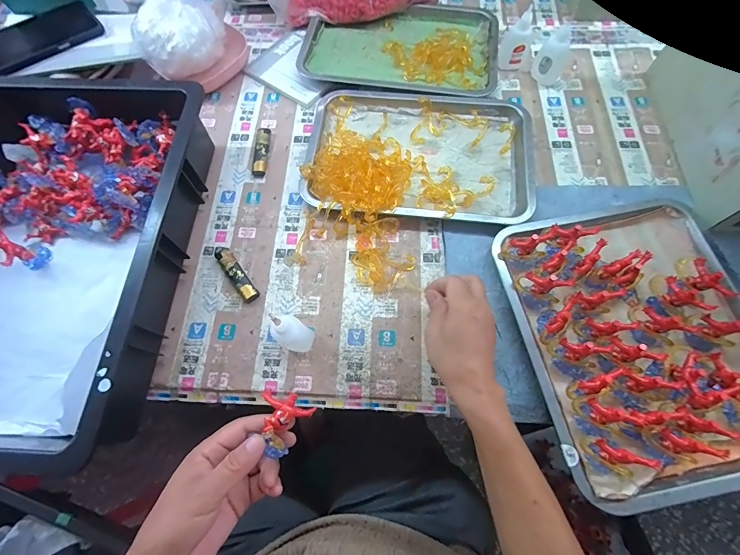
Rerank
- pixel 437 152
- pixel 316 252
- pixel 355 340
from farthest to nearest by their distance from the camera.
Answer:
1. pixel 437 152
2. pixel 316 252
3. pixel 355 340

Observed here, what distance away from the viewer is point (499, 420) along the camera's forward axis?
0.314 metres

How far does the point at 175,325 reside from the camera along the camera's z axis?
1.385 ft

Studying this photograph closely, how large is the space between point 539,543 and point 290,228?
1.371 feet

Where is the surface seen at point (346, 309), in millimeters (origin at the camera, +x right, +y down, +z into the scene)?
(-29, 39, 426)

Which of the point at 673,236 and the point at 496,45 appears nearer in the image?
the point at 673,236

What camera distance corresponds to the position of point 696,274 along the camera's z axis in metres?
0.391

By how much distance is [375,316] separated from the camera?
0.423 m

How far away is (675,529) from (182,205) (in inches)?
53.22

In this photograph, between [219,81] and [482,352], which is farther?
[219,81]

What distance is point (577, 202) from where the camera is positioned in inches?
18.46

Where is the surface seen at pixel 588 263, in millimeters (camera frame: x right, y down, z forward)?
(246, -15, 396)

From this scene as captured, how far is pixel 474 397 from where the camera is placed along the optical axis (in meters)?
0.317

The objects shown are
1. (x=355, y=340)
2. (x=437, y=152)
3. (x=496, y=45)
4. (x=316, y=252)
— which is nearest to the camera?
(x=355, y=340)

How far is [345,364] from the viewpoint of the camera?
402 mm

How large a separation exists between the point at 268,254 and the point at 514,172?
0.355 m

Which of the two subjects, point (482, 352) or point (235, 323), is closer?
point (482, 352)

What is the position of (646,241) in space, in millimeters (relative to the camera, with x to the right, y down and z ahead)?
(348, -46, 444)

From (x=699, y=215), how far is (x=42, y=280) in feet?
2.763

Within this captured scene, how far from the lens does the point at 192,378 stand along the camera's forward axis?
39.9cm

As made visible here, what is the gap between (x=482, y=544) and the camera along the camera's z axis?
1.465ft

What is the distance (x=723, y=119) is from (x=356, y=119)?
0.461m

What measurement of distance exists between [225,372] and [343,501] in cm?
25.7
